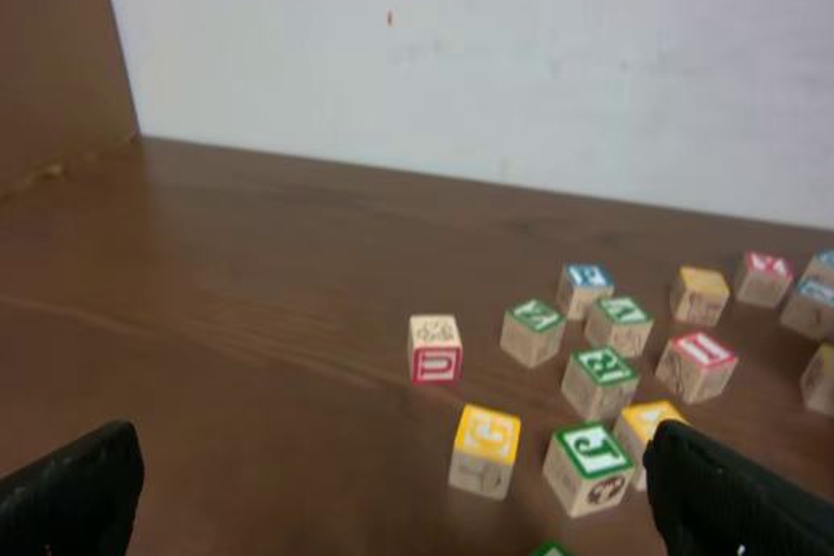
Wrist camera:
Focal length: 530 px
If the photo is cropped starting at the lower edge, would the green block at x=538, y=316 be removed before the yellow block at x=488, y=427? No.
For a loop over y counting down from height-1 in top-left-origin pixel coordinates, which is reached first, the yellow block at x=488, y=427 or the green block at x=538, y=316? The yellow block.
